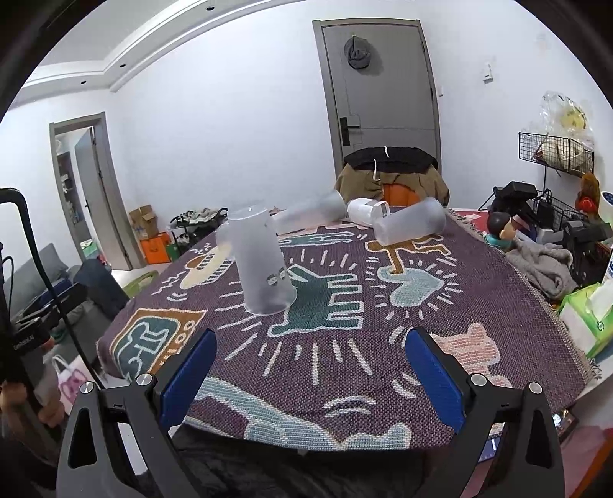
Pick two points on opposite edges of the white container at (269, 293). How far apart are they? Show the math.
Physical span ≈ 6.7 cm
Opposite edges: (237, 266), (282, 255)
Span in pixels = √((282 - 237)² + (266 - 255)²) = 46 px
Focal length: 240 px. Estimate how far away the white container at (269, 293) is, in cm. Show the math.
Depth = focal length · physical span / span in pixels = 240 · 6.7 / 46 = 35.0 cm
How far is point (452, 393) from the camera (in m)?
0.062
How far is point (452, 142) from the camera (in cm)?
128.1
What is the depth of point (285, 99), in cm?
154.6
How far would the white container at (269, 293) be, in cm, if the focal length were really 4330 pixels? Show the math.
Depth = focal length · physical span / span in pixels = 4330 · 6.7 / 46 = 630.7 cm
